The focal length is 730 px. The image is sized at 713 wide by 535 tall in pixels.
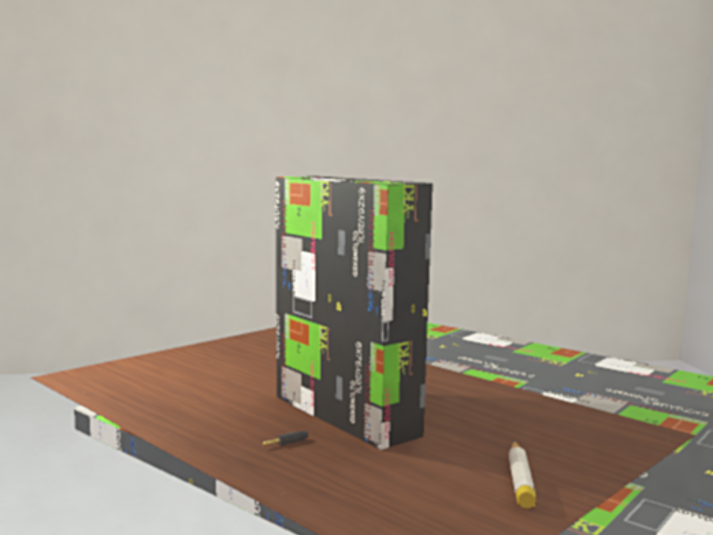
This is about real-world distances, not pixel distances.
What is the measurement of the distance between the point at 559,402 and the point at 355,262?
0.339 meters

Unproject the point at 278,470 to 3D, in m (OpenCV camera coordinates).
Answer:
(-0.075, 0.194, 0.690)

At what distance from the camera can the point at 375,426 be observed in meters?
0.745

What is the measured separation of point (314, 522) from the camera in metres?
0.594

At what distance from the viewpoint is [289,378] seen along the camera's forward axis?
0.868m

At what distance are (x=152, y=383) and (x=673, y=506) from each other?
62.2 centimetres

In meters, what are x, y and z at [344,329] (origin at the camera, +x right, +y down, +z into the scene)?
(-0.013, 0.066, 0.773)

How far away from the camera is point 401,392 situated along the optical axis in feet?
2.458

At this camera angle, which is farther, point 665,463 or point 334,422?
point 334,422

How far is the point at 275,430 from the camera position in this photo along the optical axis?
0.789 meters

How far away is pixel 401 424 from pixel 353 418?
0.053 metres

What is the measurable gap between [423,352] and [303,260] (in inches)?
6.85

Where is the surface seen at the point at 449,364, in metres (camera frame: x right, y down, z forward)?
(0.135, 0.141, 1.055)

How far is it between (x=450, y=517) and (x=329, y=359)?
247 mm

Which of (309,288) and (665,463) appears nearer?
(665,463)

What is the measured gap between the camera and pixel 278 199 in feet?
2.800

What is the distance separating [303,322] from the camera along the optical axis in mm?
834

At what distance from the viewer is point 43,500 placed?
2.491 metres

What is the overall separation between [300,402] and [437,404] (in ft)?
0.549

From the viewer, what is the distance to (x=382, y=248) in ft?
2.340
